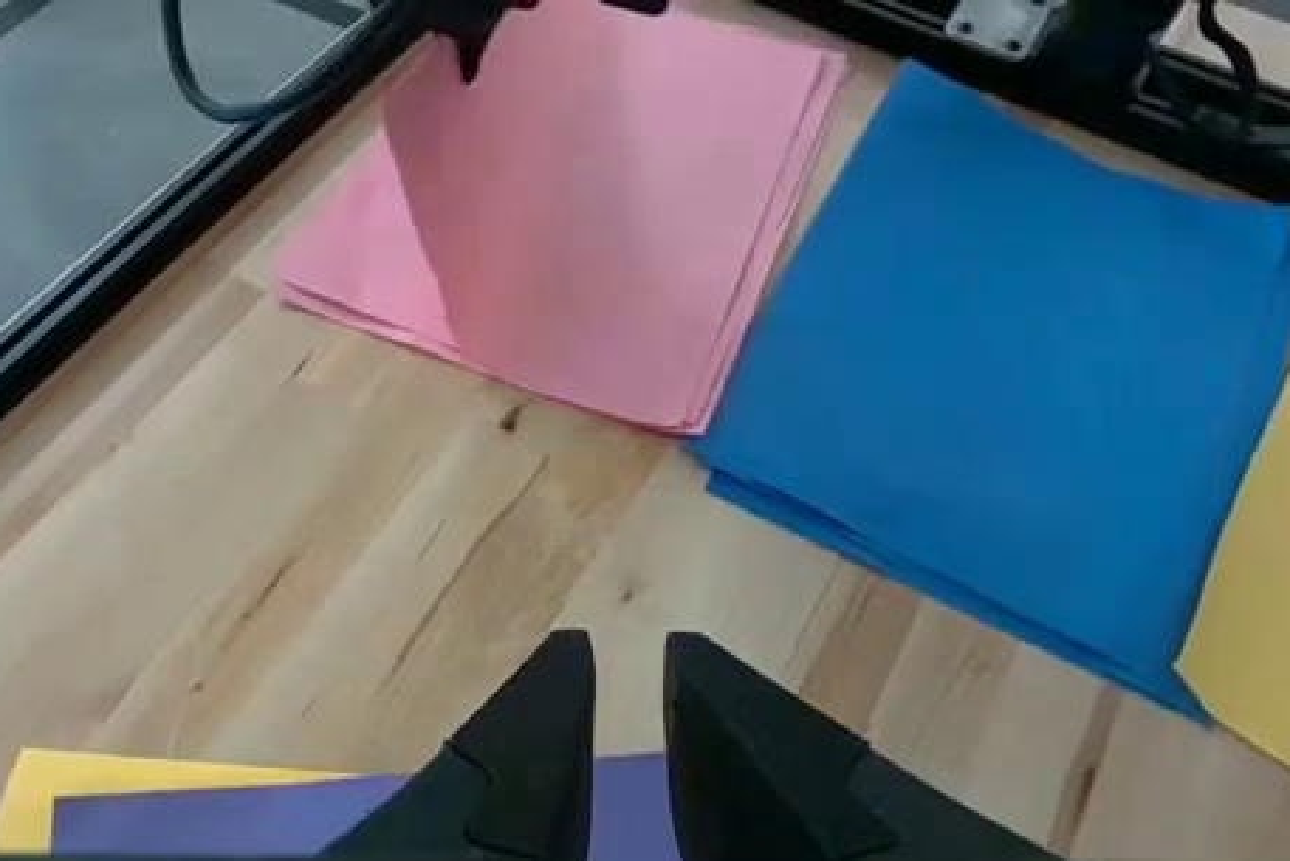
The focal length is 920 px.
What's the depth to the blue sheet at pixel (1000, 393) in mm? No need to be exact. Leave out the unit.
452
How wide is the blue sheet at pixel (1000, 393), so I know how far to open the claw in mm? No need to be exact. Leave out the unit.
238
